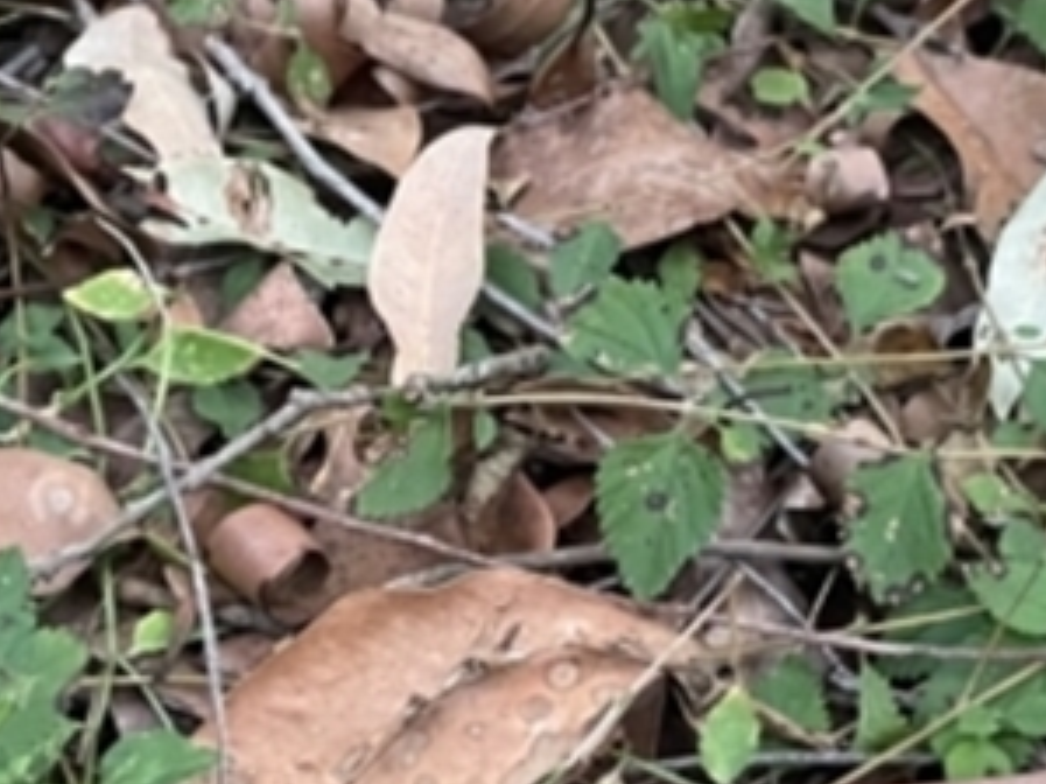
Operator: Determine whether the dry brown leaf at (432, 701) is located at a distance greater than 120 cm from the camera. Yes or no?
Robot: No.
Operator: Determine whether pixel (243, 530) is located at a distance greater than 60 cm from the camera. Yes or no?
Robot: Yes.
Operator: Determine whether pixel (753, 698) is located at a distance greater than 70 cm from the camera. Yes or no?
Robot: Yes.
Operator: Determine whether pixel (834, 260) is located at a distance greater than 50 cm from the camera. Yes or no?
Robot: Yes.
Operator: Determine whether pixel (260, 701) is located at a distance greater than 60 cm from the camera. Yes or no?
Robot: Yes.
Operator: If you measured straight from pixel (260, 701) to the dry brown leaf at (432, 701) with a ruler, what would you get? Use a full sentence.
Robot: The segment joining pixel (260, 701) and the dry brown leaf at (432, 701) has a length of 3.7 cm.
